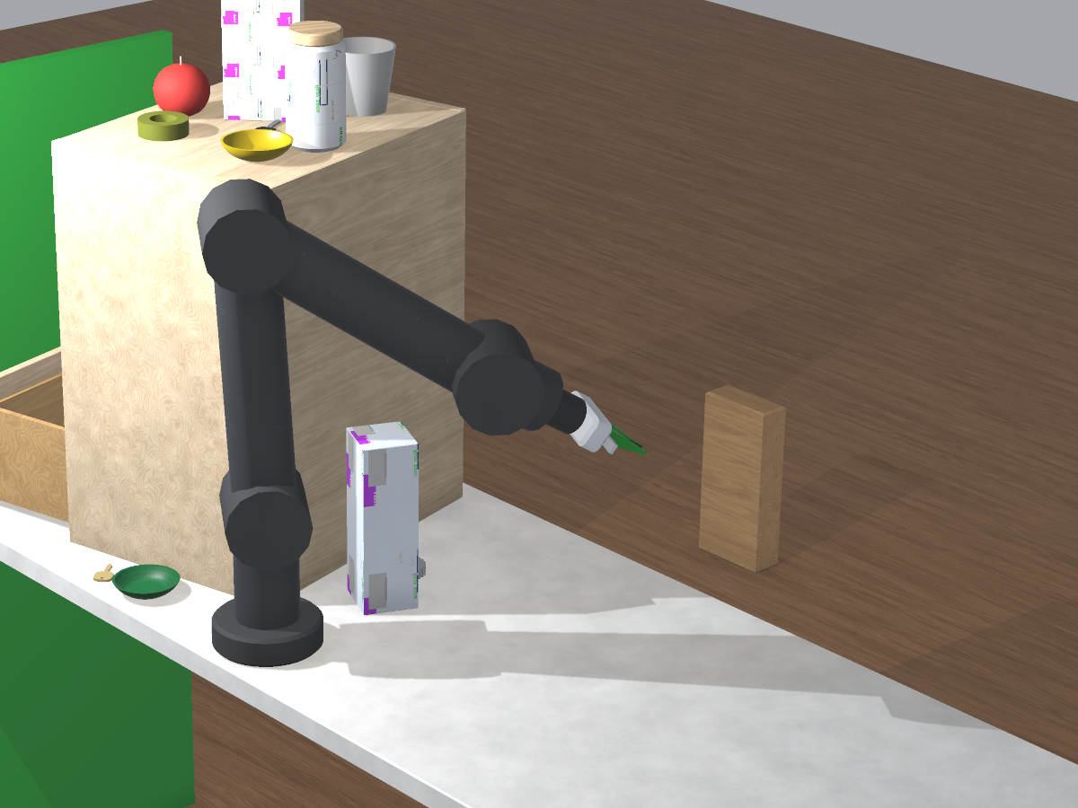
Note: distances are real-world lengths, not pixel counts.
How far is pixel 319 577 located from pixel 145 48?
89.4 cm

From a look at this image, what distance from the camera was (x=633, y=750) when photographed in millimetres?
3159

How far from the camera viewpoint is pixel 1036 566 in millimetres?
5347

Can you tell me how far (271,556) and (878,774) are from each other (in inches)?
27.92

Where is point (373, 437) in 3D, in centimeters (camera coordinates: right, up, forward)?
(-19.1, -3.9, 340.1)

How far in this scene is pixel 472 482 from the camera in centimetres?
564.7

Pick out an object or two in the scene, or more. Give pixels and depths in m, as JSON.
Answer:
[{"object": "key", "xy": [104, 575], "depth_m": 3.527}, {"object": "jar", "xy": [315, 85], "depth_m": 3.367}]

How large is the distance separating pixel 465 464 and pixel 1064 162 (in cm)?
250.6

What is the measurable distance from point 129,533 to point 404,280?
45.0cm

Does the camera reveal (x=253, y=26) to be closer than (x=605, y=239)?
Yes

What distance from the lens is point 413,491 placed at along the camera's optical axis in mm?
3408

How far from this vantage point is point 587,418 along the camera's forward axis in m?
3.282

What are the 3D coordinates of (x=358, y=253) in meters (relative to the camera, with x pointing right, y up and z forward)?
(-0.210, 0.176, 3.449)

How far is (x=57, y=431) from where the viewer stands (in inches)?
141.79

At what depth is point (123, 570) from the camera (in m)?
3.506

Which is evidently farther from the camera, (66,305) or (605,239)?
(605,239)

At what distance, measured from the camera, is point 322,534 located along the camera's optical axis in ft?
11.543

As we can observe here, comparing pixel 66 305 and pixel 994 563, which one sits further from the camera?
pixel 994 563
